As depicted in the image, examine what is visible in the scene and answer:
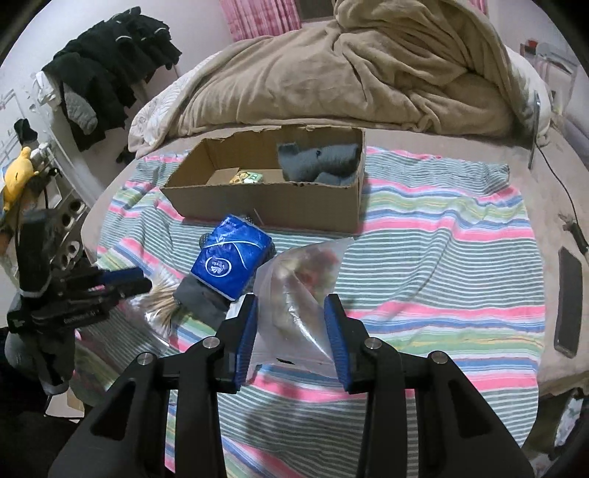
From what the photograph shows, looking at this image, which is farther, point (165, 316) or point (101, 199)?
point (101, 199)

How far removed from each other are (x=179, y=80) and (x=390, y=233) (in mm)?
879

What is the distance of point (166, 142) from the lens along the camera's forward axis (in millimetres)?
656

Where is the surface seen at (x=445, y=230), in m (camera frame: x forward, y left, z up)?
(0.195, -0.159, 0.011)

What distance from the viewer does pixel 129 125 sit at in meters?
1.339

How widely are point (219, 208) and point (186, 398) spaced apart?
238 mm

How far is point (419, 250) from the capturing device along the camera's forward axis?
0.636 feet

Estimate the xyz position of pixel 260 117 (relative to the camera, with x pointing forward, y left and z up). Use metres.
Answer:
(0.511, 0.077, 0.314)

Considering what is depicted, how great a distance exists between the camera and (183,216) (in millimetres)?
313

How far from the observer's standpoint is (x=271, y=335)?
0.113m

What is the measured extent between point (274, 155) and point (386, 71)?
0.312 meters

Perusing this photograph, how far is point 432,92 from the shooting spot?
1.084ft

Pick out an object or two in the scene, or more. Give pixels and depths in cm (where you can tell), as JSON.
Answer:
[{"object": "open cardboard box", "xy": [265, 199], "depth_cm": 22.5}, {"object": "tan duvet", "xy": [350, 74], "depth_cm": 37.6}, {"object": "dark phone", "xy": [569, 298]}, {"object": "blue tissue pack", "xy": [230, 265], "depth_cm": 21.2}]

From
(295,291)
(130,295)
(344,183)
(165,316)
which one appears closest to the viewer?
(295,291)

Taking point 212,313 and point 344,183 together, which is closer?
point 212,313

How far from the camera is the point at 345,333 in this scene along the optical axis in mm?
82

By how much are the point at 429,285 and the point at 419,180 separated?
0.174 metres

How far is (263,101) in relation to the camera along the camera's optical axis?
0.469 metres
